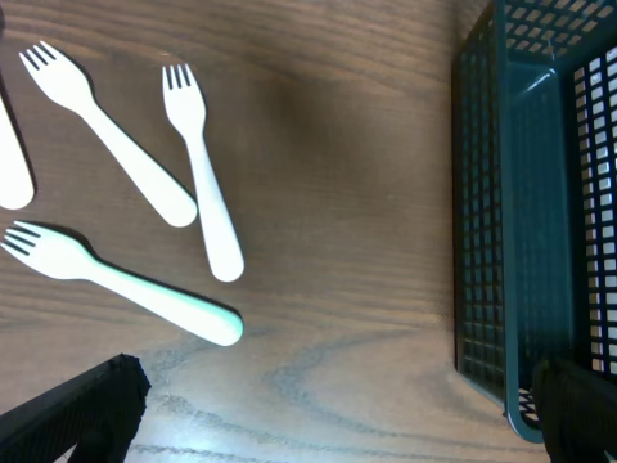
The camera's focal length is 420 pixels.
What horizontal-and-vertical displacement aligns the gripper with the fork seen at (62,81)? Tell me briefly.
Approximately 180 mm left and 42 mm up.
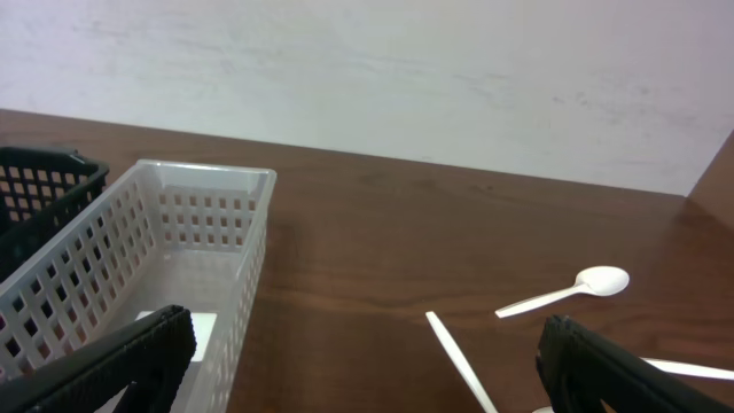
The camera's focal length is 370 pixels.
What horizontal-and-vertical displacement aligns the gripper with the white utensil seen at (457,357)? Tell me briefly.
Approximately 75 mm right and 166 mm down.
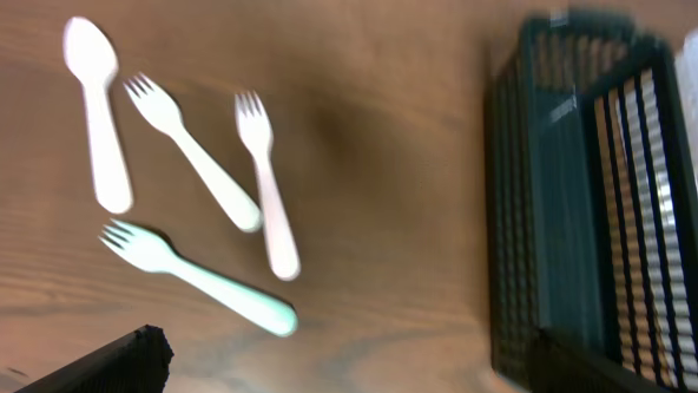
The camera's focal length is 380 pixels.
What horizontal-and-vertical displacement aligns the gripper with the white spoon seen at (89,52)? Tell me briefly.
Approximately 208 mm left and 54 mm up.
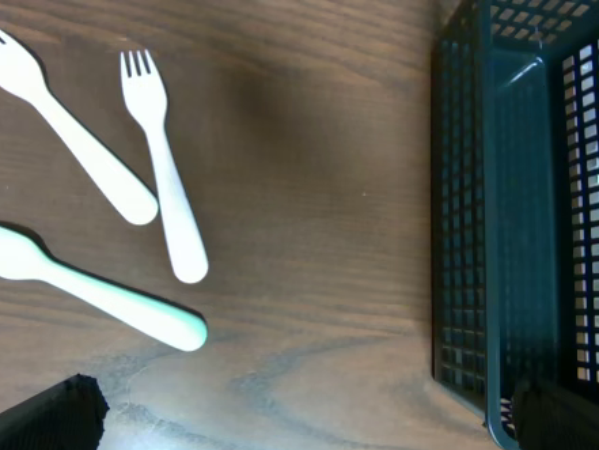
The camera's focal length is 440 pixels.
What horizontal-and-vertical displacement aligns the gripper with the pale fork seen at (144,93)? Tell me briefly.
Approximately 103 mm left and 36 mm up.
